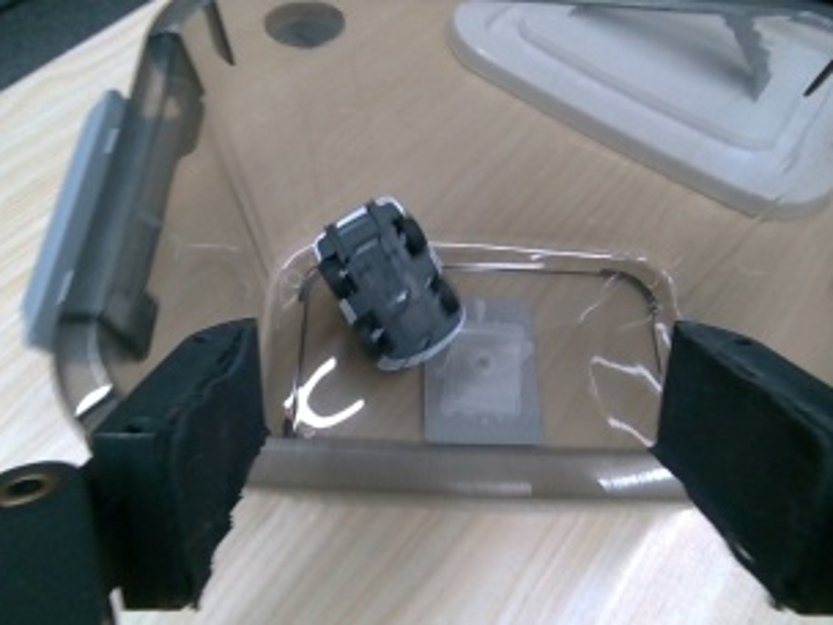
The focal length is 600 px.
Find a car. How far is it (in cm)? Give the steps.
Location: (387, 283)
Endpoints: (351, 215), (431, 358)
Size in the image = √((431 − 351)² + (358 − 215)²) = 164 px
Physical size ≈ 6.7 cm
Distance = focal length × physical size ÷ size in the image = 600 × 6.7 ÷ 164 = 24.5 cm
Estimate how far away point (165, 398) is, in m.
0.074
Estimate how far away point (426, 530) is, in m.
0.239
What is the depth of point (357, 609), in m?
0.225
